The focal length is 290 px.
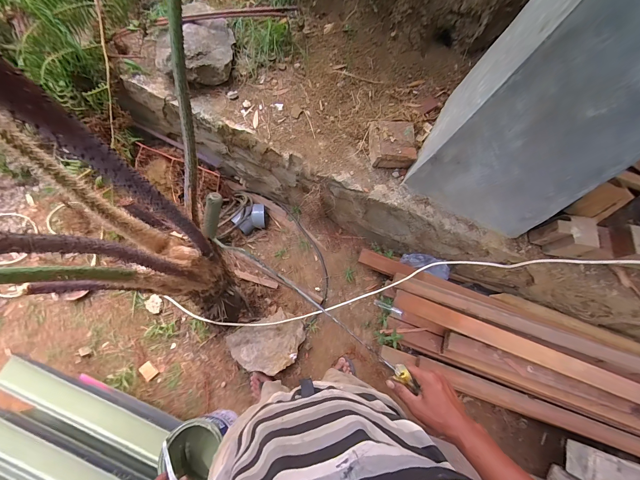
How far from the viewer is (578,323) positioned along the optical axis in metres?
1.28

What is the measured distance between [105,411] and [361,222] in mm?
1188

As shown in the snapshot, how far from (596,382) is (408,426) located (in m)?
1.21

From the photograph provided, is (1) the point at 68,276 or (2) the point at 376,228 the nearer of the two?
(1) the point at 68,276

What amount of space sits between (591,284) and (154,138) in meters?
2.13

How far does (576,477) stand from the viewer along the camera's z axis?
99.8cm

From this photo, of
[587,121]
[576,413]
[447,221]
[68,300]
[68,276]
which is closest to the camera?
[68,276]

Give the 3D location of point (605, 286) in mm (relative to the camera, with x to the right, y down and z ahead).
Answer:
(1090, 179, 1091)

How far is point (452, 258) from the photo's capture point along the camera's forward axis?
1.24 metres

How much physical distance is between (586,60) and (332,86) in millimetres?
823

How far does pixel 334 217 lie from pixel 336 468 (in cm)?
119.1

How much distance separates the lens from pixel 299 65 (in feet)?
3.98

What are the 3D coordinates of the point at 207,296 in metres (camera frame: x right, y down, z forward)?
(-0.394, 0.197, 0.999)

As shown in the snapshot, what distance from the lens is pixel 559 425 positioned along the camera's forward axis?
123.1 cm

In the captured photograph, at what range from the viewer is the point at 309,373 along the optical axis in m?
1.29

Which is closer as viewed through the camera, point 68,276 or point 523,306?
point 68,276

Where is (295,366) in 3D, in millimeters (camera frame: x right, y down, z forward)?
(-111, 575, 1298)

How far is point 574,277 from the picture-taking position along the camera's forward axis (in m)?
1.11

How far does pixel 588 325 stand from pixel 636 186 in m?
0.63

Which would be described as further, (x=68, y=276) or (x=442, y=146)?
(x=442, y=146)

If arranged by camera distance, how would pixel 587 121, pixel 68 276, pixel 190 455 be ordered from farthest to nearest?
1. pixel 190 455
2. pixel 587 121
3. pixel 68 276

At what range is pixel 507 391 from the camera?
1.21 meters

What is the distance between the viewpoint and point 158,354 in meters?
1.26
